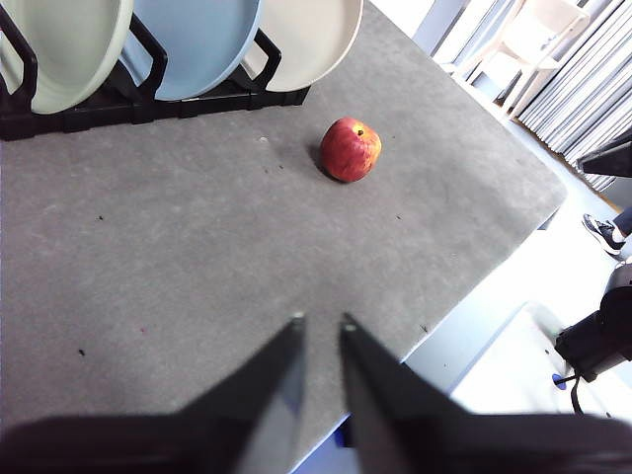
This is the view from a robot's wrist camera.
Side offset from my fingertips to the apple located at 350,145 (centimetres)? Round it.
right by 3
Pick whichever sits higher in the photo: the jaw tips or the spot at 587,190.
The spot at 587,190
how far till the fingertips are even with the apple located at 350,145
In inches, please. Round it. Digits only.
17
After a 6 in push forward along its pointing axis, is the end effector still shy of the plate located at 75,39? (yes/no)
Yes
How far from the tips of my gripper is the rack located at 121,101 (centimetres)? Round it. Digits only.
44
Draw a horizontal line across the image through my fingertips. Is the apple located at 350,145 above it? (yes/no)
Yes
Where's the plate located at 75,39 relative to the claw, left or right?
left
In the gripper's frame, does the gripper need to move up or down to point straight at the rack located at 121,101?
up
